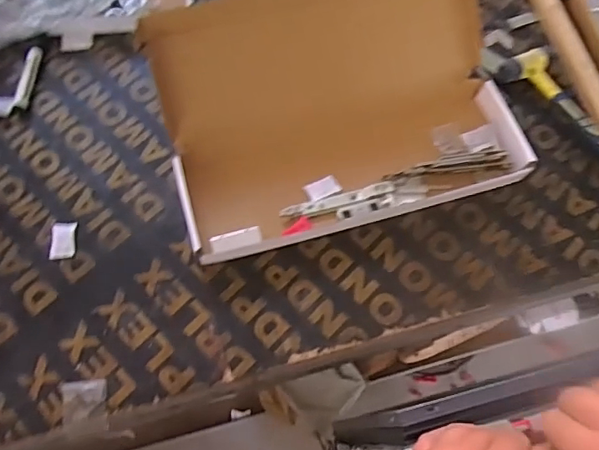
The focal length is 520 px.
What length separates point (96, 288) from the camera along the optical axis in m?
0.576

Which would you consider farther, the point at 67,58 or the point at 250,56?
the point at 67,58

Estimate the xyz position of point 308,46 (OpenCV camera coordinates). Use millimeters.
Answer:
(10, -211, 622)

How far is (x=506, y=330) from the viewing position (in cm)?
124.6

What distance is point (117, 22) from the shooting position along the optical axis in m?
0.731

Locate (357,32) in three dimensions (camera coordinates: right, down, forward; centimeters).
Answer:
(6.9, -23.1, 63.7)

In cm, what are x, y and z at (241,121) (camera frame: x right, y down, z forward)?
(-6.8, -12.0, 60.5)

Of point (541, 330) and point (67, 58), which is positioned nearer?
point (67, 58)

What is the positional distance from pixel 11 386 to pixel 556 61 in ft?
2.635

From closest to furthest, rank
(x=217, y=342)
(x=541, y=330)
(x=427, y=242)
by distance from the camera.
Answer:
1. (x=217, y=342)
2. (x=427, y=242)
3. (x=541, y=330)

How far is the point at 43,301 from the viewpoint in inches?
22.43

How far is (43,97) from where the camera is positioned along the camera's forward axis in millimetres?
680

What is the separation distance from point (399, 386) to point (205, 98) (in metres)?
1.004

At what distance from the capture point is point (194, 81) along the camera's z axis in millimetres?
588

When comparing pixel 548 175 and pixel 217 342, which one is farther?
pixel 548 175

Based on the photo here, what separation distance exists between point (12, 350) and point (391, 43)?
1.852ft

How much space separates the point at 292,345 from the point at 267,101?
281mm

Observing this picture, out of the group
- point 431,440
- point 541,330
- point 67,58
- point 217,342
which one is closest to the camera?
point 431,440

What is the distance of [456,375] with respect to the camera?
138.9cm

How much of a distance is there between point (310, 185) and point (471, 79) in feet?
0.818

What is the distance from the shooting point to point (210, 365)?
0.552m

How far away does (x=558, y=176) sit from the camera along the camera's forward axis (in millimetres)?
669

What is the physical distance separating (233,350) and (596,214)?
46.9 cm
